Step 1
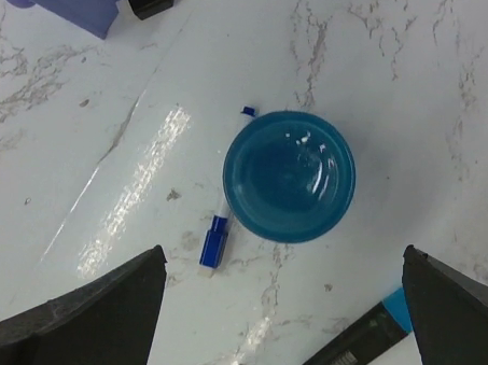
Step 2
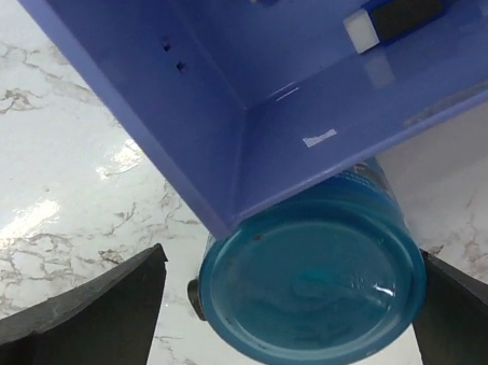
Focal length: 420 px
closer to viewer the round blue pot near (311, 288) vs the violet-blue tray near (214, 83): The round blue pot
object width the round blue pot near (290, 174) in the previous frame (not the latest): 64 mm
